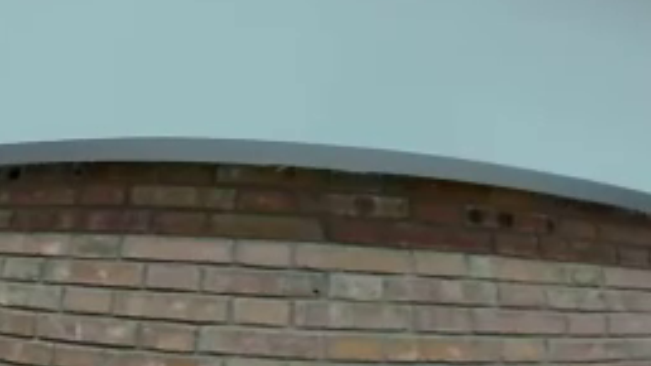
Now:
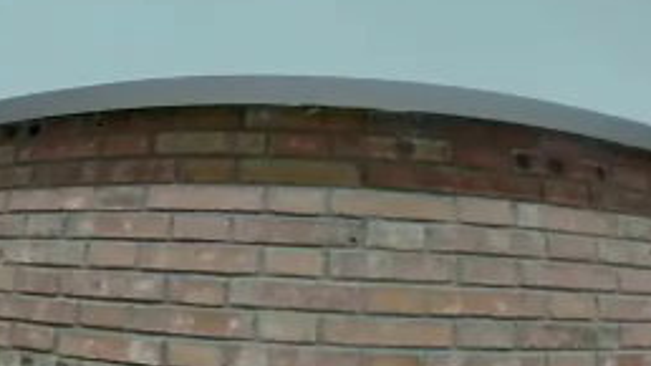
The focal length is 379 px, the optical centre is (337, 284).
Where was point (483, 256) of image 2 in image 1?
[437, 305]
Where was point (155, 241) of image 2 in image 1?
[128, 289]
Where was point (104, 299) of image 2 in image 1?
[79, 343]
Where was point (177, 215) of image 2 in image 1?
[151, 265]
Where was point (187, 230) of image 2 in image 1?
[160, 280]
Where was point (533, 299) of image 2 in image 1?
[485, 344]
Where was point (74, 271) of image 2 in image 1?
[50, 315]
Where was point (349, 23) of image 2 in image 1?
[315, 91]
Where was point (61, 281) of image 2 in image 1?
[37, 324]
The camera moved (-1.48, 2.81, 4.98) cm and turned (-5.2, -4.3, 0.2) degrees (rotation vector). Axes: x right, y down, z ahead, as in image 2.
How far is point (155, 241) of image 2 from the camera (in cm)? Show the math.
In image 1: (128, 289)
Lens distortion: too large to triangulate
Depth ~ 67.3 cm
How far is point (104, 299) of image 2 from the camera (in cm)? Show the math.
In image 1: (79, 343)
Lens distortion: too large to triangulate
Depth ~ 66.0 cm
